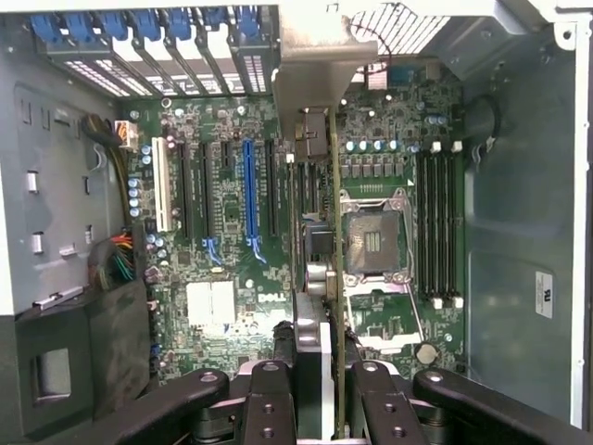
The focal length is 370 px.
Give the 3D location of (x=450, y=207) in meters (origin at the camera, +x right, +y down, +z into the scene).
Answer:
(0.150, -0.019, 0.352)

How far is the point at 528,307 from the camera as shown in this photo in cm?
26.1

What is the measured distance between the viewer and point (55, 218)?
0.246 metres

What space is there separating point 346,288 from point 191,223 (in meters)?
0.158

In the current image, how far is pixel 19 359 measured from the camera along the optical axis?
0.204m

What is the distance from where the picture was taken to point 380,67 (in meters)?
0.315

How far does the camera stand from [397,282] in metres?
0.350

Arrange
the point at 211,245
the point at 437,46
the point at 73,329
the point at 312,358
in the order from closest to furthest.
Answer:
the point at 312,358 < the point at 73,329 < the point at 437,46 < the point at 211,245

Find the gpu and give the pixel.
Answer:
(320,240)

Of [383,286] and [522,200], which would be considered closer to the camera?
[522,200]

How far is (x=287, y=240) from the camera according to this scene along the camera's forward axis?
34.9cm

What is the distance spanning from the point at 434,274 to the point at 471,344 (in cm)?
7.7

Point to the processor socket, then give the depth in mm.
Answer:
[374, 240], 352 mm

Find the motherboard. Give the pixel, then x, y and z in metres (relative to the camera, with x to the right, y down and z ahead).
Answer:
(222, 232), at (-0.069, 0.005, 0.348)

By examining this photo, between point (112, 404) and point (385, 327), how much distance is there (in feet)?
0.801

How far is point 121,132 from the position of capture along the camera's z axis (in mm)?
314

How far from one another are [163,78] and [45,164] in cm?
11.0

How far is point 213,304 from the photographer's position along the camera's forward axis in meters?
0.346

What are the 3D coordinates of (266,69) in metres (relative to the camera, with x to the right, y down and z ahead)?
(-0.022, -0.120, 0.278)

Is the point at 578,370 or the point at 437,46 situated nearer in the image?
the point at 578,370
